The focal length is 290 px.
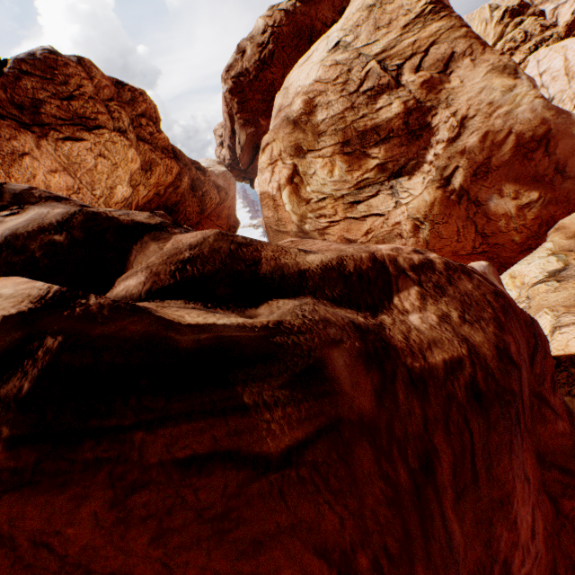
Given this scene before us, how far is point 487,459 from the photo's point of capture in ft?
15.0

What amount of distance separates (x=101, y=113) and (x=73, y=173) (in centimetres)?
568

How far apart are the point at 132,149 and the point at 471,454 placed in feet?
95.1

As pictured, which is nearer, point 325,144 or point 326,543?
point 326,543

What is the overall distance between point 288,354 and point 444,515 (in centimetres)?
299

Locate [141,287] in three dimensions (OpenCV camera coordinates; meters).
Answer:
(-2.63, 0.01, 5.18)

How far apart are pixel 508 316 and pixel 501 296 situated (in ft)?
2.39

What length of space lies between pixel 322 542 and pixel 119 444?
1972mm

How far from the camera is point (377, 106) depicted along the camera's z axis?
22.9 m

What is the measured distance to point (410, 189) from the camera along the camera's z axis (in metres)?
22.5

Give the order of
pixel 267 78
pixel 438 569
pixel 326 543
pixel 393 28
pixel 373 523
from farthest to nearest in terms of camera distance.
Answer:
pixel 267 78, pixel 393 28, pixel 438 569, pixel 373 523, pixel 326 543

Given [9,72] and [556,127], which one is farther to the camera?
[9,72]

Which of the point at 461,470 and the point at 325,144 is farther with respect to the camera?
the point at 325,144

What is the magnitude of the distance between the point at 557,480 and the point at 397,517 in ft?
17.0

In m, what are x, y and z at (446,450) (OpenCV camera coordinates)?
(2.30, 2.37, 4.18)

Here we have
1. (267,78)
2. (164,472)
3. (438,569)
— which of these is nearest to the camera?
(164,472)

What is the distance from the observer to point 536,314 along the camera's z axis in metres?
13.6

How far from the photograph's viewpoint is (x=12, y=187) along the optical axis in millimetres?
6559

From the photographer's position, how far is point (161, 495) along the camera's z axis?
2172 mm

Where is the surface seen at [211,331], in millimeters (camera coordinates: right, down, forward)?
(-896, 525, 3395)

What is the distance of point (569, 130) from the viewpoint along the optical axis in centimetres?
1892

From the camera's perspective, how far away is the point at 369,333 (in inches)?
186

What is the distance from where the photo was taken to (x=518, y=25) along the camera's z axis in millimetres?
55531
